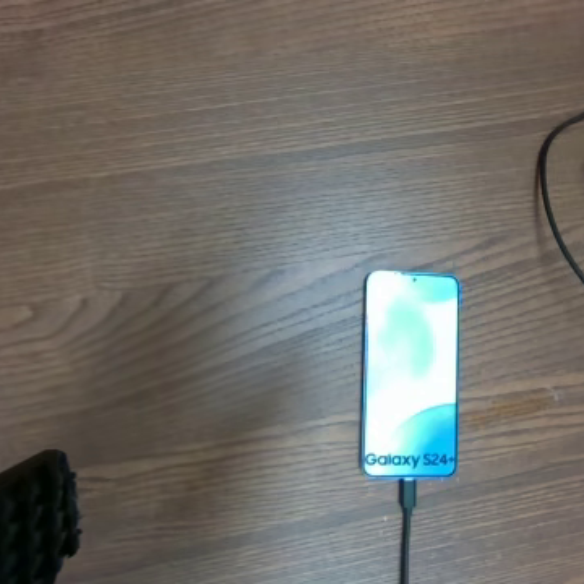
The width across the phone works out to 75 mm.
The range from the camera to the phone is 411 mm.
The true length of the phone, not its pixel size, is 157 mm.
